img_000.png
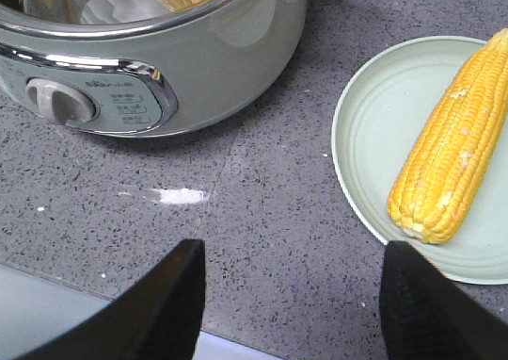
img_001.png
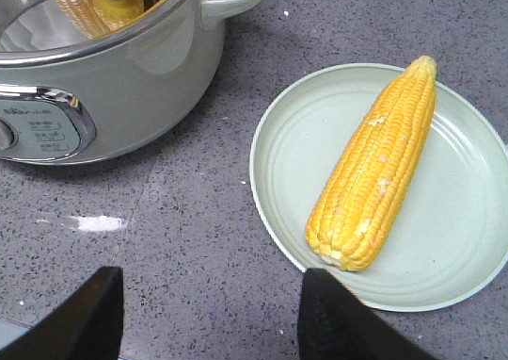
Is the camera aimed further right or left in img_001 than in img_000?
Right.
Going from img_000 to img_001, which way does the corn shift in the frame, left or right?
Left.
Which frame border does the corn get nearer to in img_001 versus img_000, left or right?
Left.
